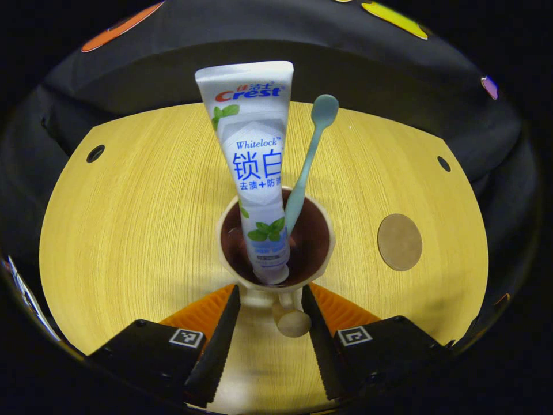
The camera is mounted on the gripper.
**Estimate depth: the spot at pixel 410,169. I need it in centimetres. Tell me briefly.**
It's 29.1 centimetres away.

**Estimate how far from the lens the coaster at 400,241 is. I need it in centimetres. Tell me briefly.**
It's about 21.7 centimetres away.

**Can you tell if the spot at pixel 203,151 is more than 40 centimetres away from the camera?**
No

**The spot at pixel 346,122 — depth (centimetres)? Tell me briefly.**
About 32.6 centimetres from the camera.

